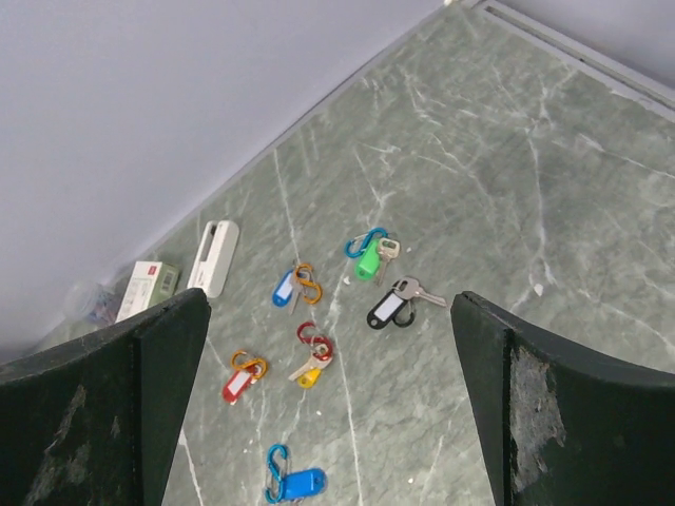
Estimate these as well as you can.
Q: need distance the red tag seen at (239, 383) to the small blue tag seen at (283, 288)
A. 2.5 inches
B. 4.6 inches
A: B. 4.6 inches
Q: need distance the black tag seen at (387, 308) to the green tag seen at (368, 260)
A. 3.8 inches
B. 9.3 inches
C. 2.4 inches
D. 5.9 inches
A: C. 2.4 inches
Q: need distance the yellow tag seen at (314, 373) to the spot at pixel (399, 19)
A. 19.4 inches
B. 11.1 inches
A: A. 19.4 inches
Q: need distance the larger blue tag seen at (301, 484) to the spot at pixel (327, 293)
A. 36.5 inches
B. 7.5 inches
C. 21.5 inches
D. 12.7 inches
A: B. 7.5 inches
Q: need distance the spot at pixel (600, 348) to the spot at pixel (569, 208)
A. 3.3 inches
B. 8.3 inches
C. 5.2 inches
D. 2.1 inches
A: C. 5.2 inches
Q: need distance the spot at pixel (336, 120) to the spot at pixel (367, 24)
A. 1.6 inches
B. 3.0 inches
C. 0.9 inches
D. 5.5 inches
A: D. 5.5 inches
